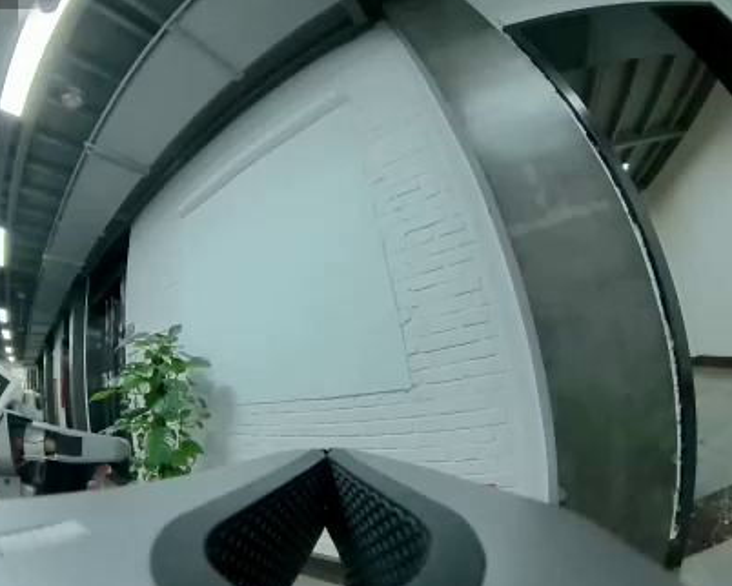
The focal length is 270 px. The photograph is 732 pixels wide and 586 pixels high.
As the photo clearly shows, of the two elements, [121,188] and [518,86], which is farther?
[121,188]

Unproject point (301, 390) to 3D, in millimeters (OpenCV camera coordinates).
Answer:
(-313, 481, 1275)

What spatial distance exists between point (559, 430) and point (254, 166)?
210.4cm

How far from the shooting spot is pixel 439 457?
0.963 m

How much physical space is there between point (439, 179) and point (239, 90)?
76.97 inches

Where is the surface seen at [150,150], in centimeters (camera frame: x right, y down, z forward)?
(-172.7, -123.5, 174.2)

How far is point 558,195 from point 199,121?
274.7 cm

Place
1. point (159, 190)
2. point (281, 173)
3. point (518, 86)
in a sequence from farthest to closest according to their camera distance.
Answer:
1. point (159, 190)
2. point (281, 173)
3. point (518, 86)

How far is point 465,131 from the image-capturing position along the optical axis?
0.908 m

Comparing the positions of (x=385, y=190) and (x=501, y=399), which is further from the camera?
(x=385, y=190)

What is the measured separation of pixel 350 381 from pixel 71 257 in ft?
13.968

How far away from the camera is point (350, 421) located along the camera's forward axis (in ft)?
3.745

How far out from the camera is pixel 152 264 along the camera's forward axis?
225.3 centimetres

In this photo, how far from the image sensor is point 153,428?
112.8 cm

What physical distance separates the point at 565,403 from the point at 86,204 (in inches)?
149.39

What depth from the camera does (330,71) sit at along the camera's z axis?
1.576 m

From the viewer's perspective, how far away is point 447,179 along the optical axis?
1144 millimetres

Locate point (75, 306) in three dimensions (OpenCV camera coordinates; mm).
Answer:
(-5043, 133, 3273)

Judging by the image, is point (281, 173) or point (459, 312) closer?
point (459, 312)

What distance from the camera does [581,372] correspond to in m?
0.651

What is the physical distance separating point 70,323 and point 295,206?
507.6 cm

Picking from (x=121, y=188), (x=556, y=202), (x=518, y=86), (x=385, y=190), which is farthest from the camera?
(x=121, y=188)

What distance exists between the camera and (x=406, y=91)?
1299mm
